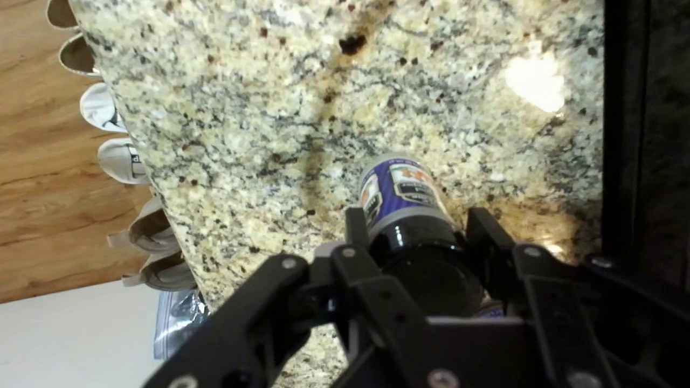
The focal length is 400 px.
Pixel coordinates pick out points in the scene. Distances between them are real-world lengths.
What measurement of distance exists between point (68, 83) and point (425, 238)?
4.113ft

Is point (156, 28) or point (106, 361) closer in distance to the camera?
point (156, 28)

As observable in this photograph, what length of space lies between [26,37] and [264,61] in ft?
3.855

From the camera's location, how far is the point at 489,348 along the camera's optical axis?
0.088 m

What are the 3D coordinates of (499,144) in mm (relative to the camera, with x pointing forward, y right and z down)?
(239, 92, -31)

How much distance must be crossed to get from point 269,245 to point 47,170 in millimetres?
1239

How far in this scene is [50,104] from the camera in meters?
1.097

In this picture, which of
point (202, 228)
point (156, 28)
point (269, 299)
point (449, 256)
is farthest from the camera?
point (202, 228)

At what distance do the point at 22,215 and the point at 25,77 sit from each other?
440 mm

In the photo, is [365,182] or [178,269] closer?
[365,182]

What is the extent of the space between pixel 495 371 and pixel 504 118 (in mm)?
183

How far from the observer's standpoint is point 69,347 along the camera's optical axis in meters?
1.046

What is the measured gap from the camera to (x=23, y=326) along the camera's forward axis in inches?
47.29

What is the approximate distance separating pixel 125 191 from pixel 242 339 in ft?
4.203

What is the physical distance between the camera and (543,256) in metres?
0.124

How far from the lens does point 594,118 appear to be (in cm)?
23.1

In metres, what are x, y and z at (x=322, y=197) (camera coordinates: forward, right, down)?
(0.253, -0.016, 0.002)

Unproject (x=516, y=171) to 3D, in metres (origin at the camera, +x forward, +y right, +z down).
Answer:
(0.245, 0.105, -0.015)

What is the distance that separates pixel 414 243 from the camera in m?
0.146

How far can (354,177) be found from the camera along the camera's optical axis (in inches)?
9.76

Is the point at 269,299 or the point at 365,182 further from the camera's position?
the point at 365,182

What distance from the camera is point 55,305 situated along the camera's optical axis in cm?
127.2

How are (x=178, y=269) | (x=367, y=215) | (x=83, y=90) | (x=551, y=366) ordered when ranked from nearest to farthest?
(x=551, y=366) < (x=367, y=215) < (x=178, y=269) < (x=83, y=90)
